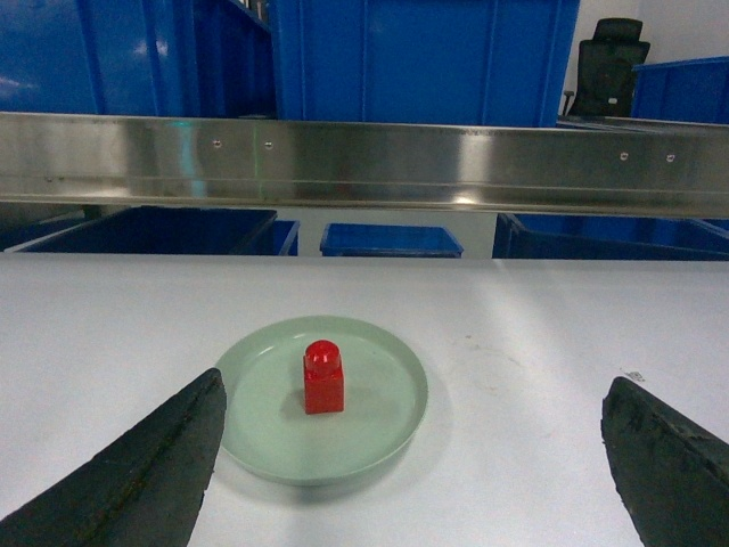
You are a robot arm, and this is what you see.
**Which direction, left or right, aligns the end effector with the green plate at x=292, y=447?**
Left.

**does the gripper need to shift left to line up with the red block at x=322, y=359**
Yes.

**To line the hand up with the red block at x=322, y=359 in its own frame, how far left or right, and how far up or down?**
5 cm to the left, 15 cm down.

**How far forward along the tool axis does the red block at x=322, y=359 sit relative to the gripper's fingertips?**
~19 cm.

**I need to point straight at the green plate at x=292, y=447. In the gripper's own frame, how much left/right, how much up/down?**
7 cm to the left, 20 cm down.

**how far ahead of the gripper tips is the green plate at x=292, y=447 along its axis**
~15 cm.

